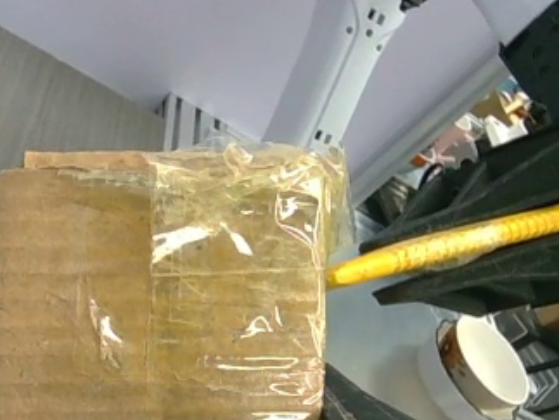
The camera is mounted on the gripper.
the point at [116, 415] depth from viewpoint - 91 millimeters
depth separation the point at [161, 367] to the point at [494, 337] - 773 millimeters
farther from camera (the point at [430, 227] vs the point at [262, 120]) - the point at [262, 120]
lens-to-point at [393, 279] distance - 264 millimeters
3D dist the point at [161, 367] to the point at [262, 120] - 846 millimeters
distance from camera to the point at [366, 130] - 939 millimeters
